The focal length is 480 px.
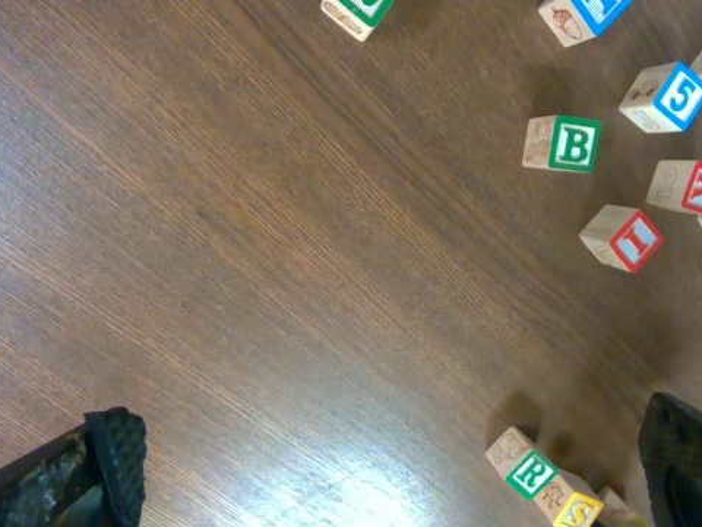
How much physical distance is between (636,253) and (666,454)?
0.249 meters

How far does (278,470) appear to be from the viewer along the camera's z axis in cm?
31.9

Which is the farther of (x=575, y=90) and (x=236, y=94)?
(x=575, y=90)

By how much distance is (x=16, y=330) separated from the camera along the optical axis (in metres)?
0.277

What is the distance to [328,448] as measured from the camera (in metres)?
0.321

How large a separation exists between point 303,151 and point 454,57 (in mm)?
106

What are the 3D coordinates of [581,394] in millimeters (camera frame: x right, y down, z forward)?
(172, 98, 343)

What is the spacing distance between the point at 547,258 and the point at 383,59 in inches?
6.58

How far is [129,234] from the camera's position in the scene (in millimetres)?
274

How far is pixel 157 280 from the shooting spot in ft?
0.924

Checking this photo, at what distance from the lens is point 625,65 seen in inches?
11.62

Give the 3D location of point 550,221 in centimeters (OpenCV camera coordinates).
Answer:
(13.4, -2.8, 31.0)

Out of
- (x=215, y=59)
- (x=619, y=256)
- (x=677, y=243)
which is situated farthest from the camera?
(x=677, y=243)

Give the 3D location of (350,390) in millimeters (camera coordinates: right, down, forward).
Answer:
(0, 84, 314)

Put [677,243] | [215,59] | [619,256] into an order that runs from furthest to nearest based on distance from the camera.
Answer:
[677,243]
[619,256]
[215,59]

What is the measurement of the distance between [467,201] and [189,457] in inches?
9.50

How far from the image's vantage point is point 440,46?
0.277 meters

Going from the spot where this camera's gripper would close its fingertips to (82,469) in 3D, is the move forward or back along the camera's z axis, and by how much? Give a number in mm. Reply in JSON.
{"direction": "back", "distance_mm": 22}

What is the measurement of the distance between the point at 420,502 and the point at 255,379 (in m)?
0.155

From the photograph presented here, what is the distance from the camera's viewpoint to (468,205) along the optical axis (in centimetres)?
30.0

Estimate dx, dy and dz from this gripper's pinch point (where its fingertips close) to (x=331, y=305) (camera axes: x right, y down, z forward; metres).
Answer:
(-0.017, -0.008, 0.205)

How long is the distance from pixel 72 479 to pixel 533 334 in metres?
0.306

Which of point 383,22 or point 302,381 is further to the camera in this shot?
point 302,381

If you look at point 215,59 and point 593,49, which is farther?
point 593,49

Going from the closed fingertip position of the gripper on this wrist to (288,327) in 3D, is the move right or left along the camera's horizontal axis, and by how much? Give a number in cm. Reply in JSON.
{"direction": "left", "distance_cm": 4.3}

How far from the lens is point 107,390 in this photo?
291mm

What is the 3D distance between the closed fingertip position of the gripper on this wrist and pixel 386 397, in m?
0.232
